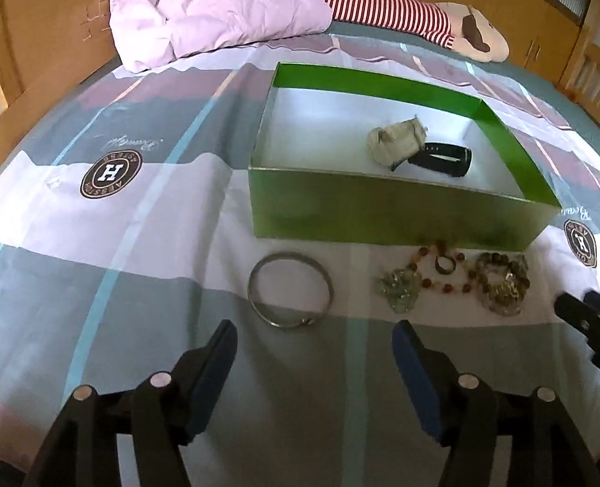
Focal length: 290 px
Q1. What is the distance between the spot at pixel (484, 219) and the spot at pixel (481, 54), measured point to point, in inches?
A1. 37.6

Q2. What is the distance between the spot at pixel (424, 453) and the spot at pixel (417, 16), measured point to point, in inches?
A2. 46.1

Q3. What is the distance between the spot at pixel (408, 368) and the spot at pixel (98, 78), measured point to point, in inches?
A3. 27.0

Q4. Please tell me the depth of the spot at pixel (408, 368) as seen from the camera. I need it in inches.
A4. 3.5

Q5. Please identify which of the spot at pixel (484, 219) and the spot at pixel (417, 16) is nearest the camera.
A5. spot at pixel (484, 219)

